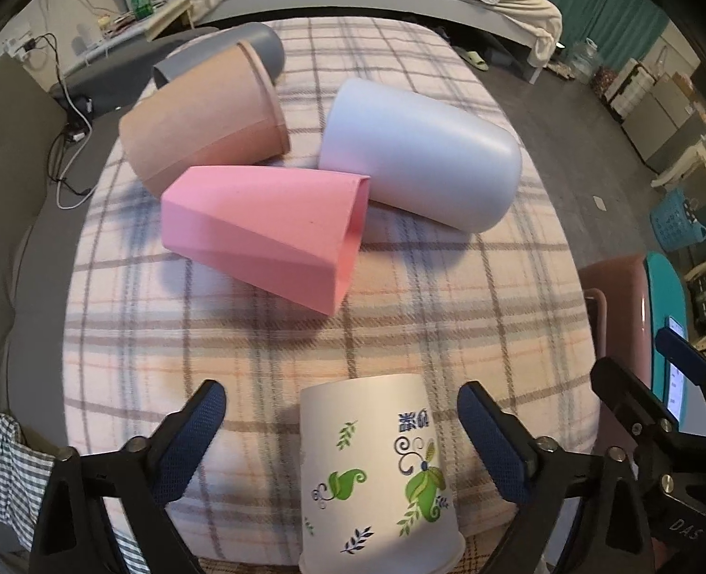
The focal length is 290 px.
the white paper cup at (379,484) or the plaid blanket at (305,337) farther away = plaid blanket
the spot at pixel (460,137) or the spot at pixel (351,349) farther away = spot at pixel (351,349)
the spot at pixel (141,477) or the spot at pixel (540,401) farther away = spot at pixel (540,401)
the spot at pixel (493,338) or the spot at pixel (365,401) farther away = spot at pixel (493,338)
depth reading for the spot at pixel (251,221) (inches) = 4.2
